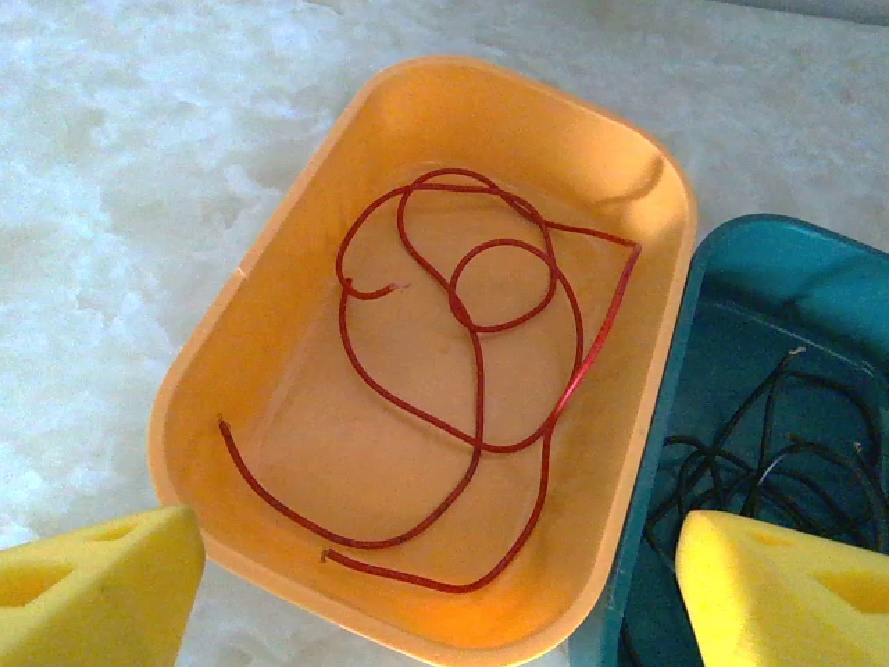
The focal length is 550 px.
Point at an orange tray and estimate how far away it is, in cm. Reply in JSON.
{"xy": [278, 278], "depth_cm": 22.7}
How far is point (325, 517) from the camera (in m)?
0.23
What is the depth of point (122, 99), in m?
0.31
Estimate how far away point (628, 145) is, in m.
0.26
